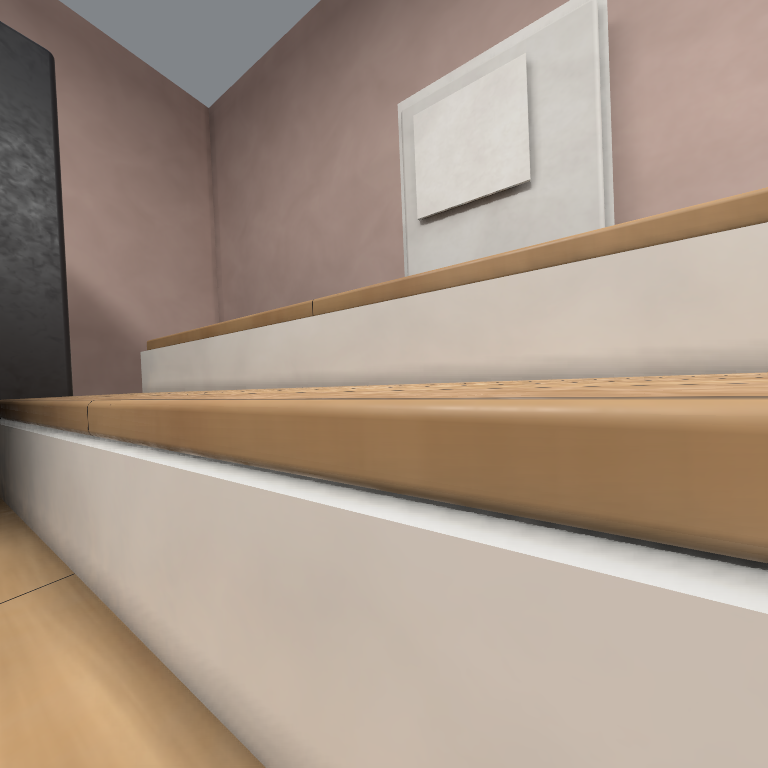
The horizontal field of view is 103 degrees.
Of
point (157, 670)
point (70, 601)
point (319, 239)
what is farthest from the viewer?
point (319, 239)

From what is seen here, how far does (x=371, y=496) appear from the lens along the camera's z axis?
0.516 ft

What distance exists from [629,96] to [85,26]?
3.435 metres

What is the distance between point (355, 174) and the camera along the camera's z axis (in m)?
1.944

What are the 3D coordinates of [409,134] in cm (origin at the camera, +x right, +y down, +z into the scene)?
(12.8, -125.3, 152.6)

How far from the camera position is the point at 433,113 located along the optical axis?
1424mm

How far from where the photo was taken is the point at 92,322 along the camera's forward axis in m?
2.085

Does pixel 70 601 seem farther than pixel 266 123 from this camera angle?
No

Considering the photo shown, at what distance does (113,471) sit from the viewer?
11.91 inches

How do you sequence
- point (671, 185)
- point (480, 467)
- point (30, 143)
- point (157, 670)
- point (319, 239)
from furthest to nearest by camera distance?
point (319, 239) → point (671, 185) → point (30, 143) → point (157, 670) → point (480, 467)

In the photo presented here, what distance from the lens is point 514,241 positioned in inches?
50.53

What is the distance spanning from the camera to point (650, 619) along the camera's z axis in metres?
0.084

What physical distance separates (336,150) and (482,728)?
256.6cm

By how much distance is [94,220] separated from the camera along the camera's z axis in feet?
6.920

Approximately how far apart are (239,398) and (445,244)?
1.435 m

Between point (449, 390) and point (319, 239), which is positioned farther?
point (319, 239)

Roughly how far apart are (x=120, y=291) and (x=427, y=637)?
296.2 cm

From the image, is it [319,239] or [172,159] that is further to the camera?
[172,159]

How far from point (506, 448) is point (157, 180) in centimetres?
340.8

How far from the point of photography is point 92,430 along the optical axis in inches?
15.51

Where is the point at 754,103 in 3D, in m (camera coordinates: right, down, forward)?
(1.269, -0.961, 1.040)

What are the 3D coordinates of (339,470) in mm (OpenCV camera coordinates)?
(-25, 48, 170)

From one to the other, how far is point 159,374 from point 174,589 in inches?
46.63
